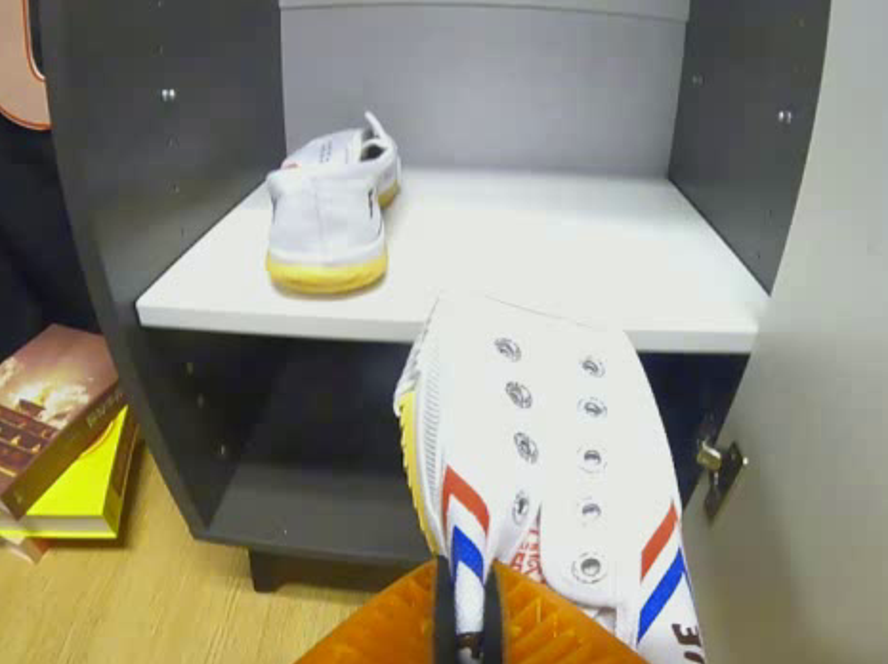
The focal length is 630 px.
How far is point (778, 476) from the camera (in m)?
0.27
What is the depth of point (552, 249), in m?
0.35
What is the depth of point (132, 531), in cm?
45.9
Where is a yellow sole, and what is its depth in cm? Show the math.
Position in the image: (306, 279)
Opposite edges: (270, 276), (385, 270)
Apparent size = √((385 − 270)² + (276 − 270)²) = 115 px
Physical size ≈ 5.4 cm
Distance from the camera = focal length × physical size / apparent size = 630 × 5.4 / 115 = 29.6 cm
